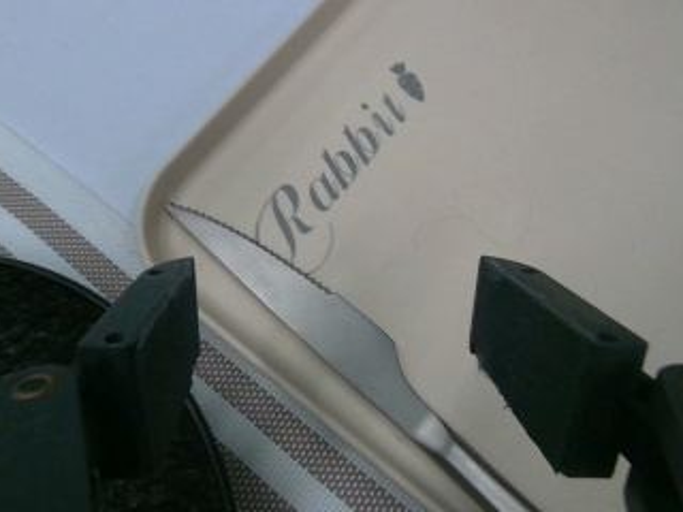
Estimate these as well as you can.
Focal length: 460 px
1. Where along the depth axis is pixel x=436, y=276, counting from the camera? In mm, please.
172 mm.
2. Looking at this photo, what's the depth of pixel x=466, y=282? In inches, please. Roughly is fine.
7 in.
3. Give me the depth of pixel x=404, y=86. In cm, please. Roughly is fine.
20 cm.
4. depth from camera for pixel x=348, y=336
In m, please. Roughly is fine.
0.16 m.
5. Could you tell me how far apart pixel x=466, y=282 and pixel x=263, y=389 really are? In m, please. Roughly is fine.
0.08 m.
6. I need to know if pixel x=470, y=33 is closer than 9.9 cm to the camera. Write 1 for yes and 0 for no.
0
